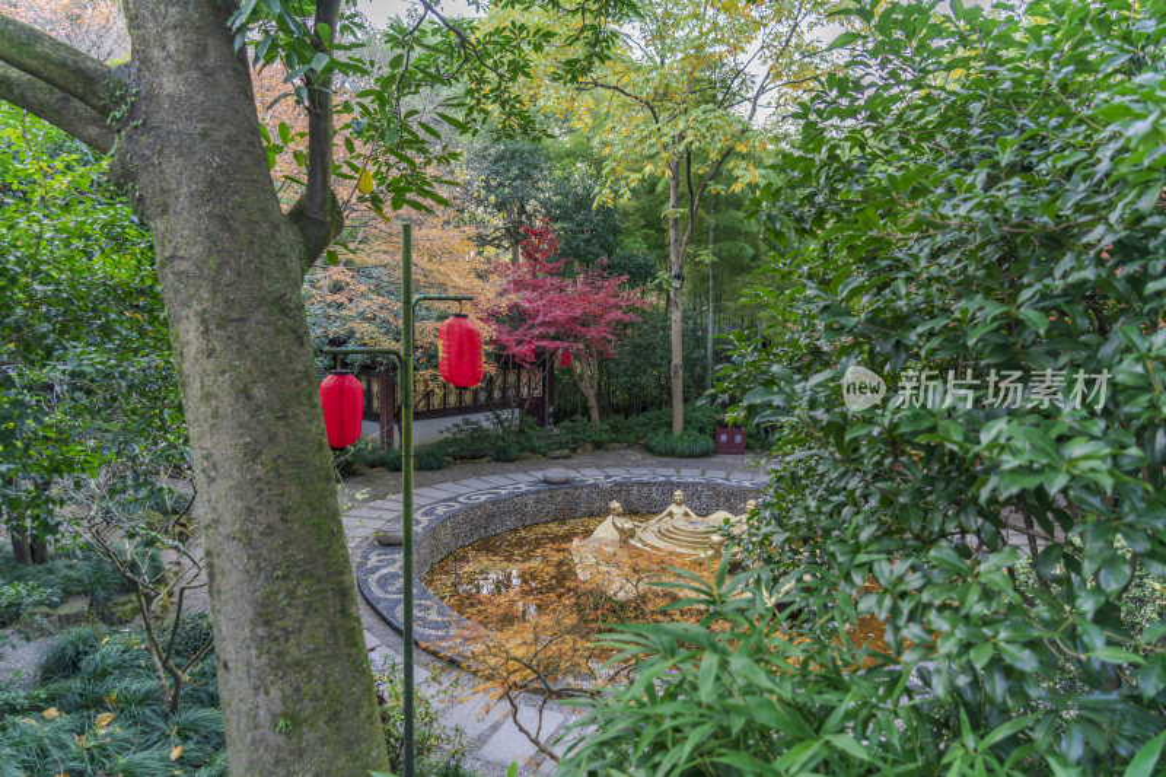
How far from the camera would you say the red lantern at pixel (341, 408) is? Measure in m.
About 4.323 meters from the camera.

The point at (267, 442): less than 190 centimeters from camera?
nope

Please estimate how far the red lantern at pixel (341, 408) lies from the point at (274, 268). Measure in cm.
125.2 centimeters or so.

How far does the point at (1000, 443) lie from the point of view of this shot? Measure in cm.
Estimated at 236.4 centimeters.

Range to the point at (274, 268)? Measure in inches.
Looks like 128.5 inches.

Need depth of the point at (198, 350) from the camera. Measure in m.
Estimated at 3.186 meters.

